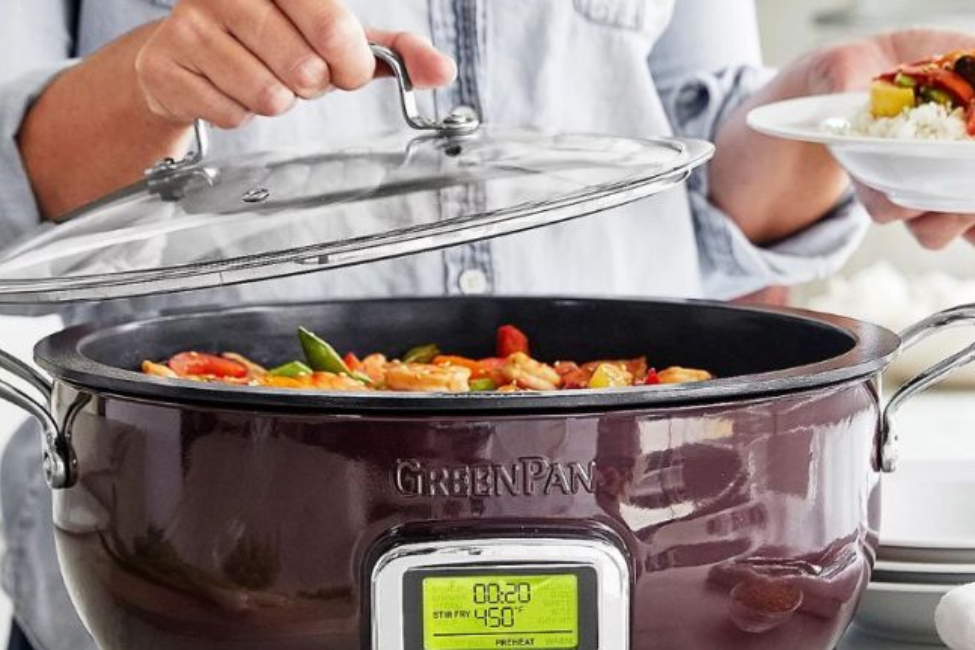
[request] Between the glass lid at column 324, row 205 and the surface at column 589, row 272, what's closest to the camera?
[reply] The glass lid at column 324, row 205.
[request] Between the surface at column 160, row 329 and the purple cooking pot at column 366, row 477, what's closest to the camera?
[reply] The purple cooking pot at column 366, row 477.
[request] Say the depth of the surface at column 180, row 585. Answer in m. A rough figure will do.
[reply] ~1.09 m.
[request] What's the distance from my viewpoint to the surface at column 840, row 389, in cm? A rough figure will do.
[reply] ~111 cm.
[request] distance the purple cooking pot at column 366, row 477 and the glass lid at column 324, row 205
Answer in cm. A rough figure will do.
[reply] ~15 cm.
